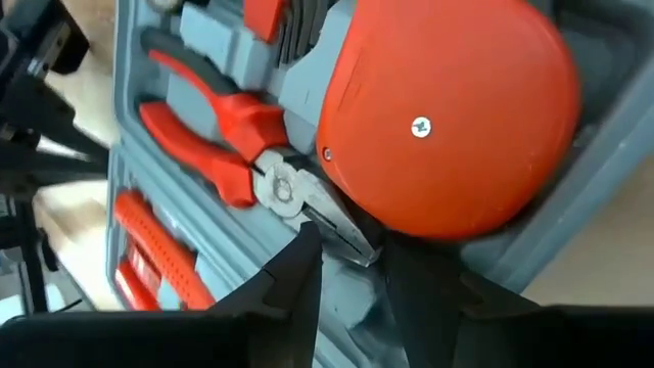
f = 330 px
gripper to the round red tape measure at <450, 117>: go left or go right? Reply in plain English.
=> For alignment with the round red tape measure at <450, 117>, the direction of travel is right.
